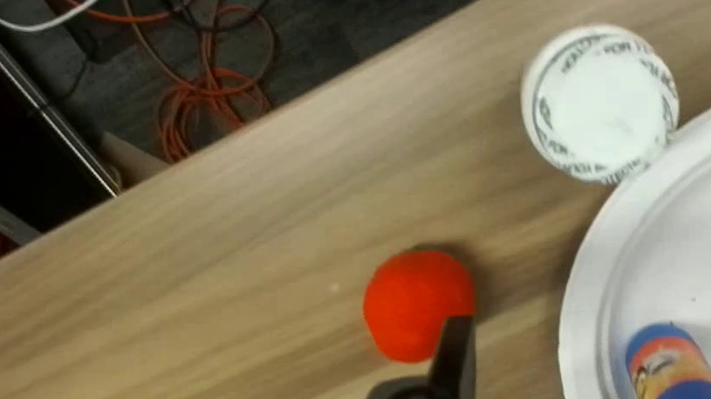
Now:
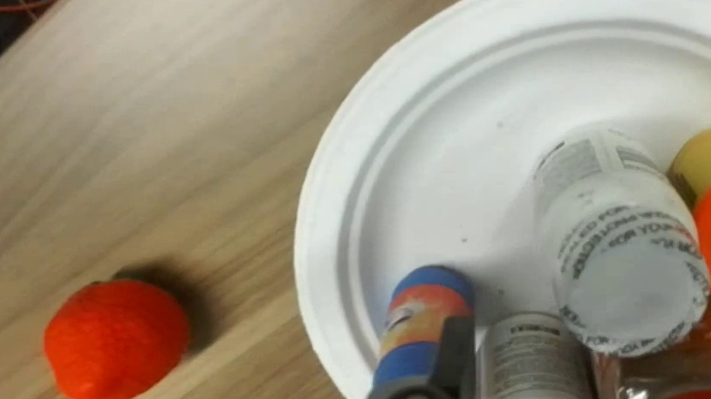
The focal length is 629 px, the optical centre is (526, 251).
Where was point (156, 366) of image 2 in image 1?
hidden
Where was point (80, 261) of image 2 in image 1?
[388, 230]
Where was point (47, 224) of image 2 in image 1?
[375, 192]
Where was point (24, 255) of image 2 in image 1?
[342, 216]
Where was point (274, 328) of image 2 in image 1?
[531, 321]
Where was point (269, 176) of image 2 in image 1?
[581, 183]
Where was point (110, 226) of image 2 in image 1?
[428, 203]
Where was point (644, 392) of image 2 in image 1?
out of view
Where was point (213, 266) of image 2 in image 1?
[502, 255]
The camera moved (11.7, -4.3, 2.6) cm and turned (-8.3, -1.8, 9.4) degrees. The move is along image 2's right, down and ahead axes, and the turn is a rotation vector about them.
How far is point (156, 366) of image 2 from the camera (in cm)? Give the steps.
In image 1: hidden, so can't triangulate
Depth by eye ≈ 22.7 cm
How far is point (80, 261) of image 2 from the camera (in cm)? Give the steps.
In image 1: (388, 230)
Lens distortion: small
Without the rotation = (388, 230) rotated by (8.3, 1.8, -9.4) degrees = (398, 160)
Shift in x = 398 - 80 = 318 px
Pixels from centre = 398 - 526 = -128 px
Depth = (focal length * move right - pixels from centre * move ahead) / shift = (629 * 11.7 - (-128) * 2.6) / 318 = (7359.3 - (-332.8)) / 318 = 7692.1 / 318 = 24.2 cm
